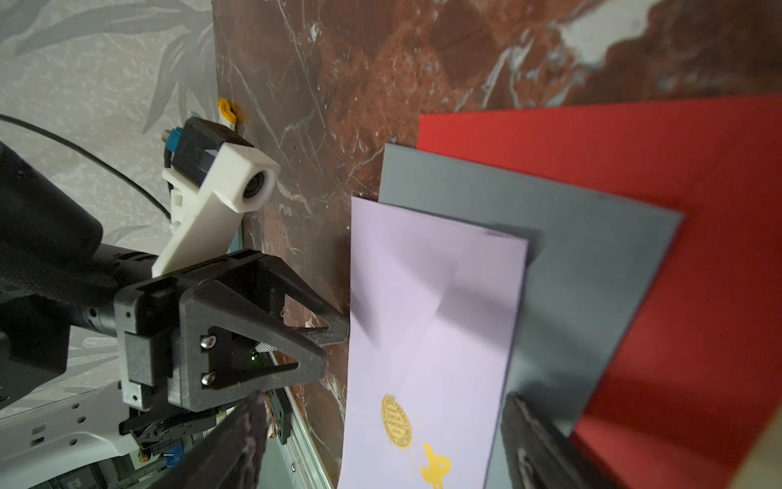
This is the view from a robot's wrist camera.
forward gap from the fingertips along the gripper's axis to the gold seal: 0.04 meters
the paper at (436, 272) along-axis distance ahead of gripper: 0.04 meters
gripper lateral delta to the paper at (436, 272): right 0.02 meters
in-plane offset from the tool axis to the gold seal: right 0.01 meters, down 0.07 meters
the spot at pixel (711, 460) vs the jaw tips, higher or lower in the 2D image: lower
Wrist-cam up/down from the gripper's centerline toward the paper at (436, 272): up
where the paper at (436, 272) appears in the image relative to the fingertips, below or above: above
